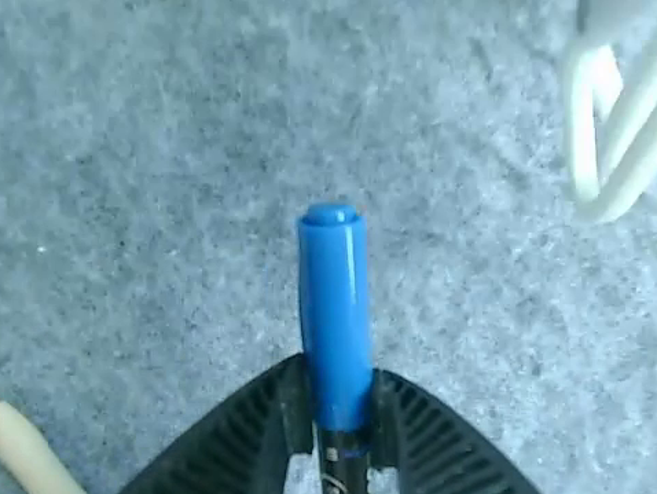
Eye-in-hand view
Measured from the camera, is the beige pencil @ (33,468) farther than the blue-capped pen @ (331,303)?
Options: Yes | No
Yes
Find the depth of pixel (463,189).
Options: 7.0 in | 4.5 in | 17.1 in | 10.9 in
7.0 in
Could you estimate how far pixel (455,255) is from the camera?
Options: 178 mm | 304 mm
178 mm
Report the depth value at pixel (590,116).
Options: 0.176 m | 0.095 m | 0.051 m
0.176 m
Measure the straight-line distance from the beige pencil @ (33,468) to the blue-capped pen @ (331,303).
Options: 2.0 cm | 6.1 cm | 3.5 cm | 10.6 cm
10.6 cm
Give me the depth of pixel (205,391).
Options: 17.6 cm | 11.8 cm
17.6 cm
